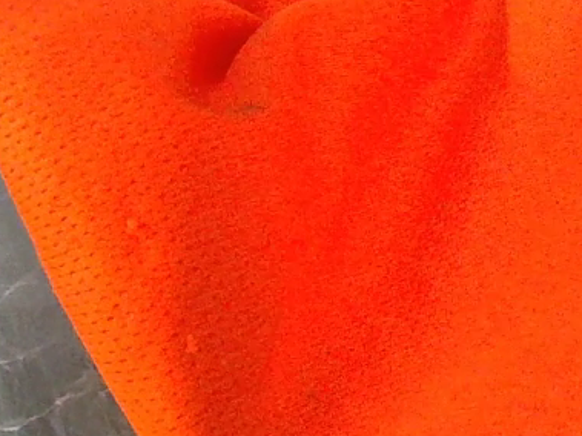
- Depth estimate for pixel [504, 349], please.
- 0.146 meters
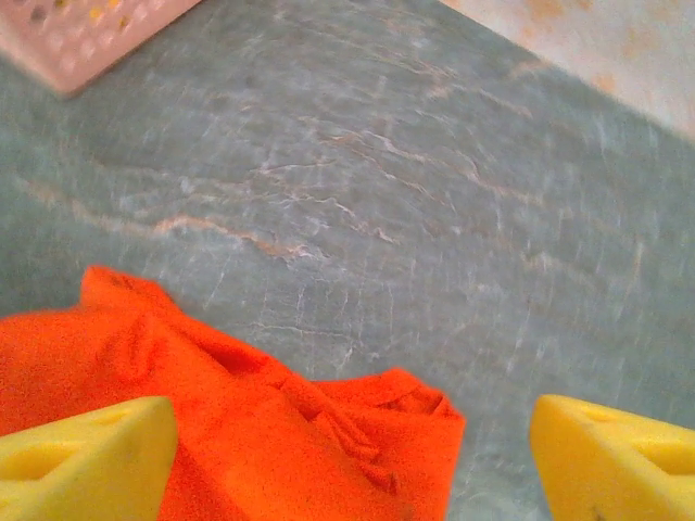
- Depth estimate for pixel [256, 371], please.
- 0.192 meters
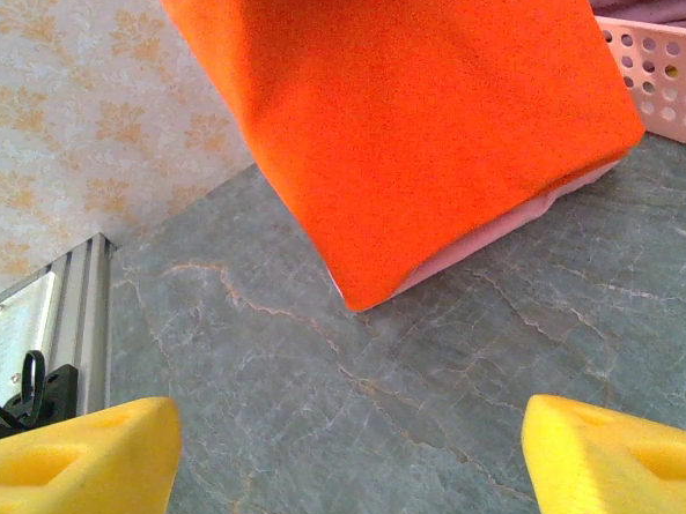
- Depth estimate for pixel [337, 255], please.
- 0.246 meters
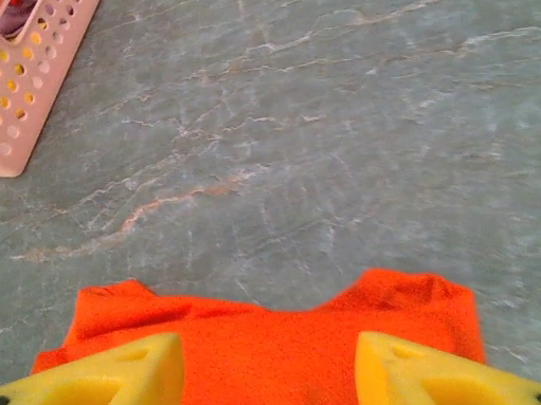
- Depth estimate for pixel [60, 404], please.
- 0.069 meters
